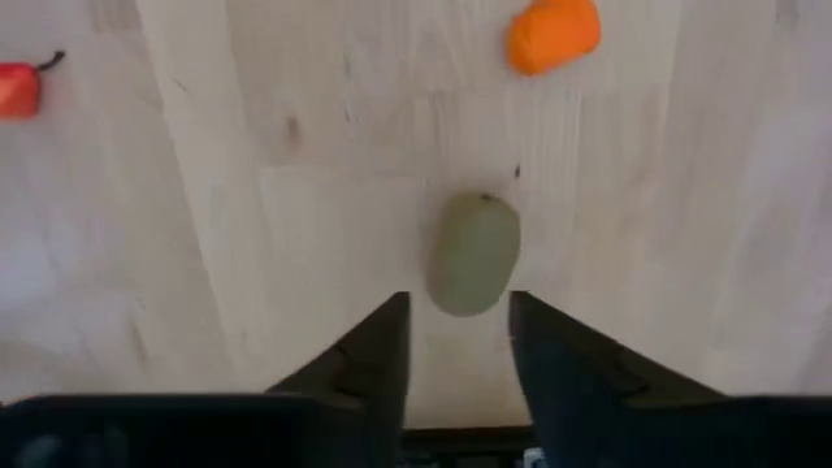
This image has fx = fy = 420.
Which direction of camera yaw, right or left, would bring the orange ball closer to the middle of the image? right
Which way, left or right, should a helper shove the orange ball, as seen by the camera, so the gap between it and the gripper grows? right
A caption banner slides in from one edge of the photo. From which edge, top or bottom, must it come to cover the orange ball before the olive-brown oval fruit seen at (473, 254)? top
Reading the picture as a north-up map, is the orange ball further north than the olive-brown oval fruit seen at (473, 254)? yes
